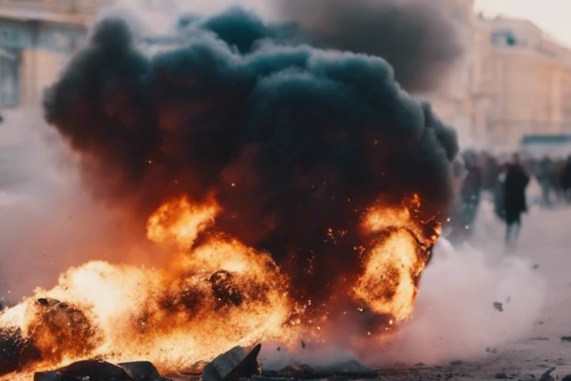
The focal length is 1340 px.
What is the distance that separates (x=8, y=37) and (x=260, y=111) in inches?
1432

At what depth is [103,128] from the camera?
10.8m

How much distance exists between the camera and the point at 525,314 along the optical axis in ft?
42.4

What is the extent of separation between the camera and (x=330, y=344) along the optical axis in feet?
32.9

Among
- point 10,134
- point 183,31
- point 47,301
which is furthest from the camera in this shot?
point 10,134

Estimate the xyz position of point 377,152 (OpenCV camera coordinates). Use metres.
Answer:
(0.70, -0.29, 10.15)

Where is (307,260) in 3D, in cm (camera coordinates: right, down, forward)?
(16, 52, 993)

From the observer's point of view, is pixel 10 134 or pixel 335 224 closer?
pixel 335 224

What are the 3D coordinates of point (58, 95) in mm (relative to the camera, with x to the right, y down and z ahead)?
(-1848, -771, 10930)

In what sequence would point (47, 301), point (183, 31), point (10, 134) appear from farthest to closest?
1. point (10, 134)
2. point (183, 31)
3. point (47, 301)

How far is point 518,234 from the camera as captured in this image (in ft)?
99.7

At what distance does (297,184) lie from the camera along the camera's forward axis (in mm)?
9914

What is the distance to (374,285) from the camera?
10.0 meters

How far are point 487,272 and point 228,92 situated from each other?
414cm

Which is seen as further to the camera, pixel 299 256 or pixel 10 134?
pixel 10 134

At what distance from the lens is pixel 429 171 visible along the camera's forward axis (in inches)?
404

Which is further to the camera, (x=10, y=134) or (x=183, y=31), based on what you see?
(x=10, y=134)

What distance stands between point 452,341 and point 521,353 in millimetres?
654

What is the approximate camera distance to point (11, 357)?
30.3 ft

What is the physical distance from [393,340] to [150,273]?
1951mm

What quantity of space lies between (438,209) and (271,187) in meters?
1.38

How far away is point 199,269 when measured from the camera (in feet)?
32.6

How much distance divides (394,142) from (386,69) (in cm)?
59
